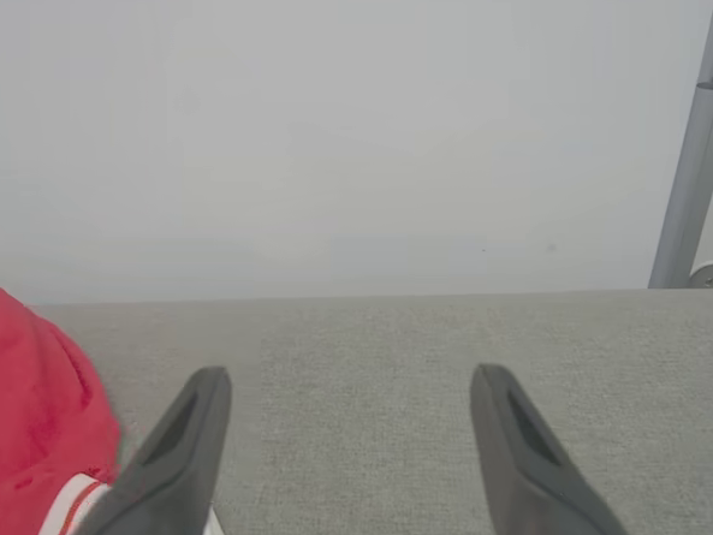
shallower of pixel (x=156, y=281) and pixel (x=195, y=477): pixel (x=195, y=477)
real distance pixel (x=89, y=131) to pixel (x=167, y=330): 25 cm
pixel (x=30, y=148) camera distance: 56 cm
